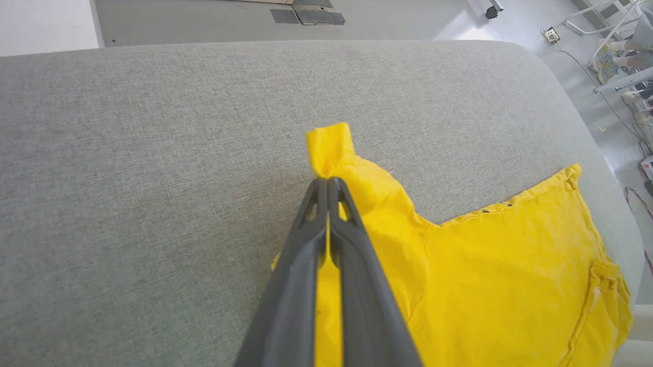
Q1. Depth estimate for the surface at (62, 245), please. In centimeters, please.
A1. 12.0 centimeters

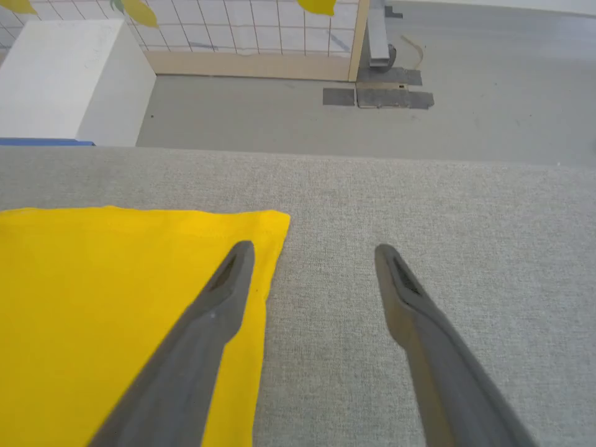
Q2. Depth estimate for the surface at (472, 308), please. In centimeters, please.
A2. 17.5 centimeters

